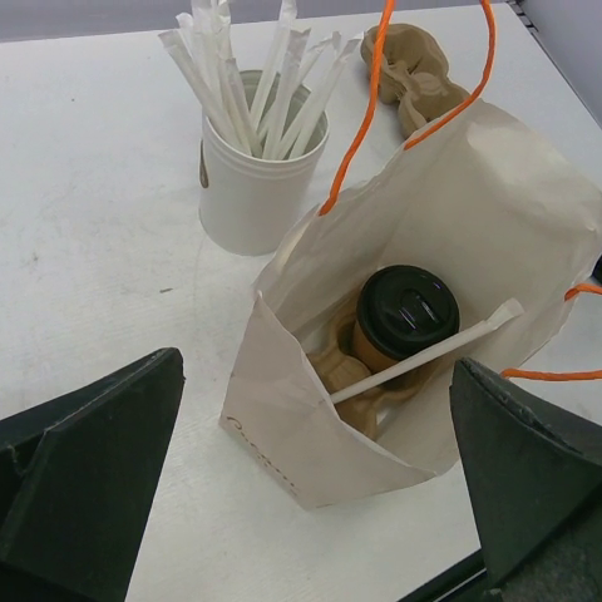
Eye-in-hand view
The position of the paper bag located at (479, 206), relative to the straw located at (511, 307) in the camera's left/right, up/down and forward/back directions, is 2.1 centimeters left, 7.4 centimeters up and 0.6 centimeters forward.
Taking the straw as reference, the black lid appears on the left side in the photo.
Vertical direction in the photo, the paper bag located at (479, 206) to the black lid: down.
